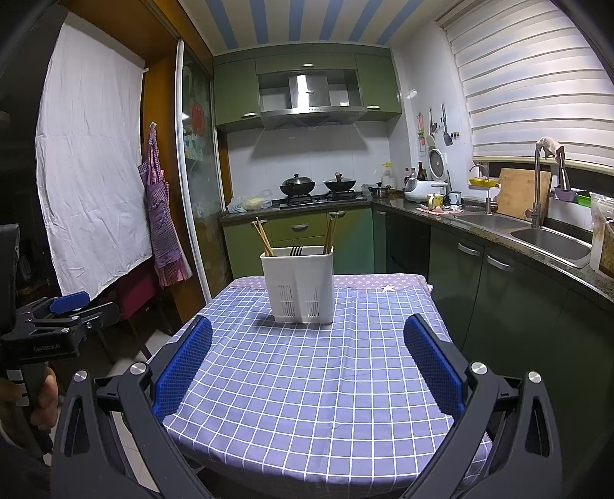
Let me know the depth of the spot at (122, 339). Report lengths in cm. Approximately 143 cm.
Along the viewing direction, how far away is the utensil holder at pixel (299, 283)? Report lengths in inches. Depth: 19 in.
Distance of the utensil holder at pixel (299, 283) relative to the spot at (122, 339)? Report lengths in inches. 75 in
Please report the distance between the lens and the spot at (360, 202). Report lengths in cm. Maybe 192 cm.
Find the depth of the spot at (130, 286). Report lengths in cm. About 118 cm from the camera.
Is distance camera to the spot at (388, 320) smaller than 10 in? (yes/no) no
